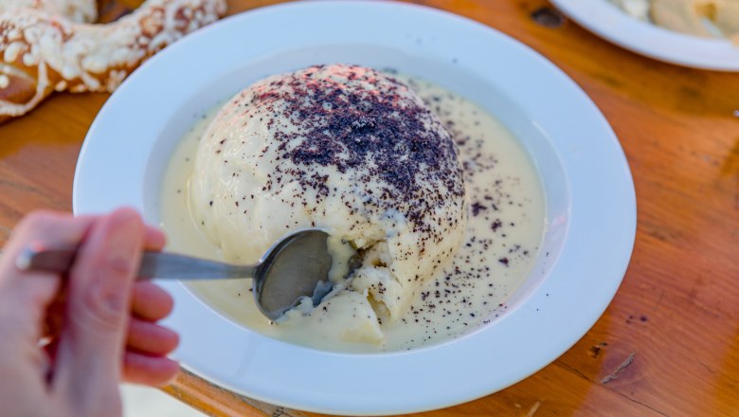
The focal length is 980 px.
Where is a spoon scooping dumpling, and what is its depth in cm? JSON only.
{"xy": [269, 274], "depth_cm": 37.3}
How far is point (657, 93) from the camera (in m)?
0.526
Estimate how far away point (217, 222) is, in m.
0.416
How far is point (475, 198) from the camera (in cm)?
45.5
